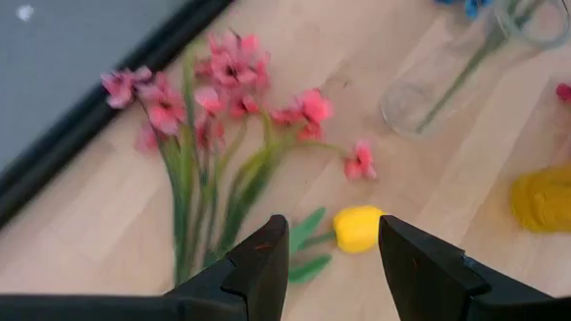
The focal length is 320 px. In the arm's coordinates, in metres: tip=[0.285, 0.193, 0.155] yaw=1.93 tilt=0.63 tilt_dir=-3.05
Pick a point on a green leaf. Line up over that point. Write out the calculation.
Green leaf: pixel (302, 273)
Spot straight below the gripper: (284, 252)
Gap right in the picture ≈ 0.015 m
Gap up in the picture ≈ -0.016 m
Picture right, in the arm's axes = (cos(yaw), sin(yaw)) = (cos(1.93), sin(1.93)) = (-0.352, 0.936)
Picture up, in the arm's axes = (-sin(yaw), cos(yaw)) = (-0.936, -0.352)
Move = gap right × picture right + gap up × picture up = 0.015 × (-0.352, 0.936) + (-0.016) × (-0.936, -0.352) = (0.010, 0.020) m
New position = tip + move = (0.285, 0.193) + (0.010, 0.020) = (0.295, 0.213) m
Distance to move = √(0.010² + 0.020²) = 0.022 m
Lined up to begin with (within 0.02 m)? 0.022 ≥ 0.02, so no
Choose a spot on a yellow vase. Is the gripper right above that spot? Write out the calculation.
Yellow vase: pixel (564, 196)
Spot straight below the gripper: (284, 252)
Gap right in the picture ≈ 0.219 m
Gap up in the picture ≈ 0.042 m
Picture right, in the arm's axes = (cos(yaw), sin(yaw)) = (cos(1.93), sin(1.93)) = (-0.352, 0.936)
Picture up, in the arm's axes = (-sin(yaw), cos(yaw)) = (-0.936, -0.352)
Move = gap right × picture right + gap up × picture up = 0.219 × (-0.352, 0.936) + 0.042 × (-0.936, -0.352) = (-0.116, 0.190) m
New position = tip + move = (0.285, 0.193) + (-0.116, 0.190) = (0.169, 0.383) m
Distance to move = √((-0.116)² + 0.190²) = 0.223 m
Lined up (within 0.02 m)? 0.223 ≥ 0.02, so no
